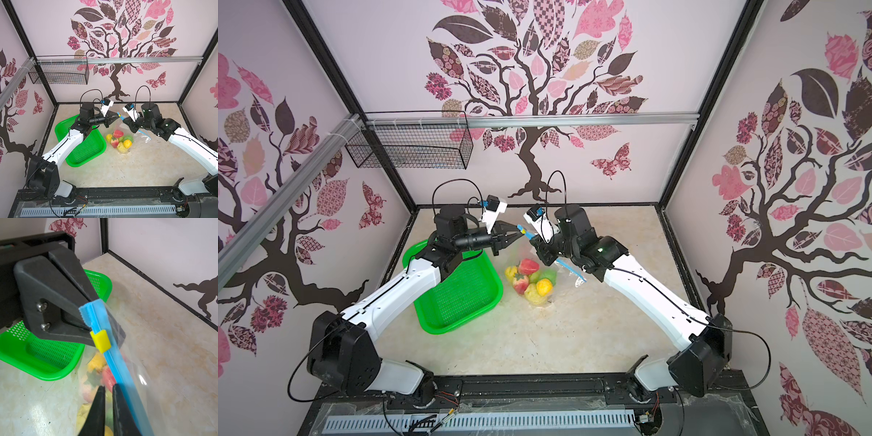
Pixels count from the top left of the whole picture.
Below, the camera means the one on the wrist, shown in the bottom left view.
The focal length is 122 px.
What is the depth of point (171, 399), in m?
0.337
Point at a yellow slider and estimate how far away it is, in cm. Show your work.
Pixel: (101, 341)
Edges: (98, 332), (106, 351)
Size in the image = √((106 - 98)² + (351 - 332)²) = 21 px
True size ≈ 1.3 cm
Distance = focal length · true size / size in the image = 122 · 1.3 / 21 = 7.6 cm
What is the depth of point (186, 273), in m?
0.477
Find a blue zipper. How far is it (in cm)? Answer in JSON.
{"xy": [115, 367], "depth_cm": 8.7}
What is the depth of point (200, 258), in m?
0.419
